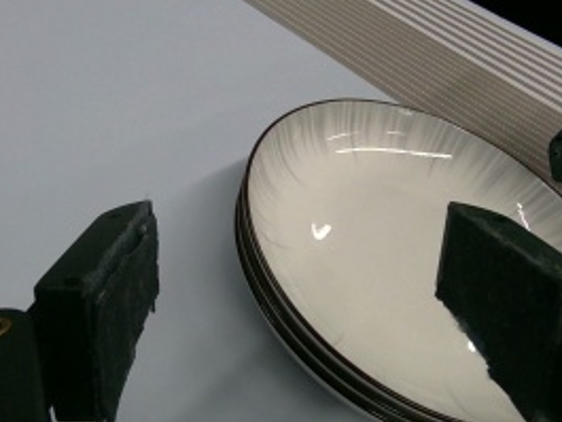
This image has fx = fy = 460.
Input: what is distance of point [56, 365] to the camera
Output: 0.071 m
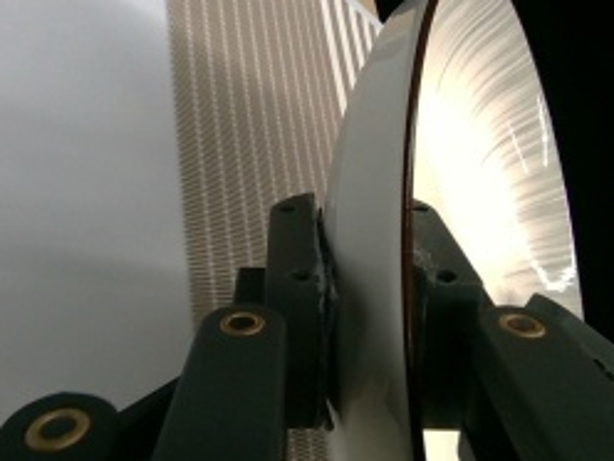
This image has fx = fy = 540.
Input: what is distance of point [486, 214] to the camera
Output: 0.221 m
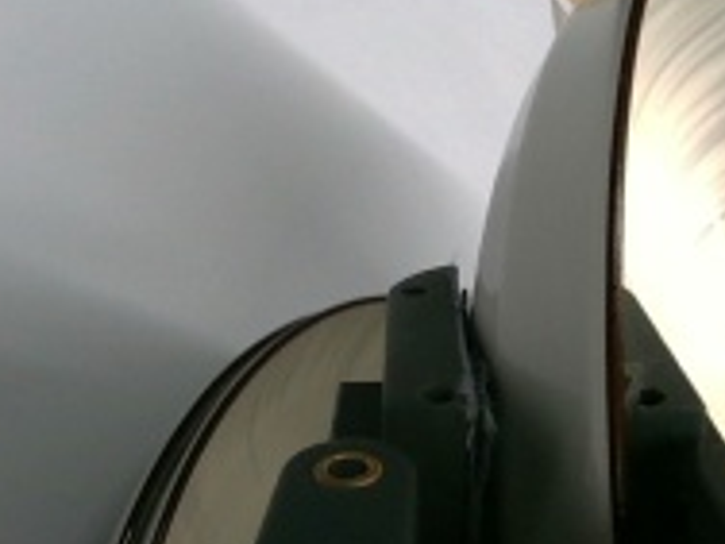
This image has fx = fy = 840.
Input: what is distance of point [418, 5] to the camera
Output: 0.335 m
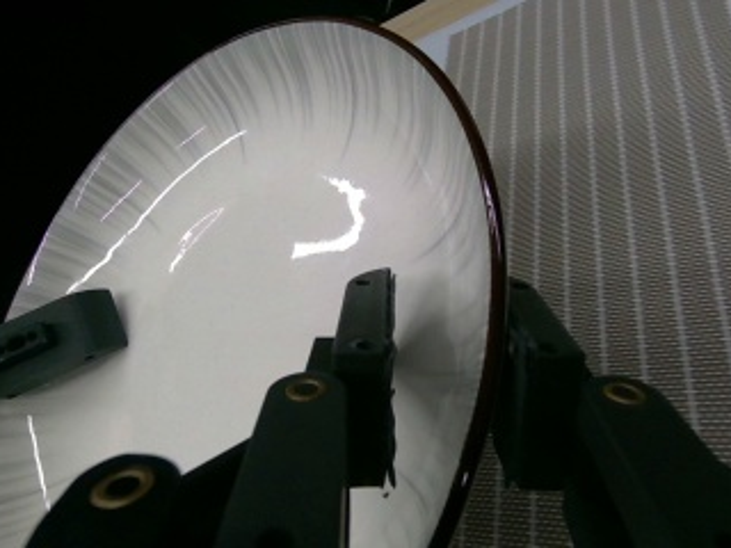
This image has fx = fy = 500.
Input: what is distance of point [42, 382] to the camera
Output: 0.167 m
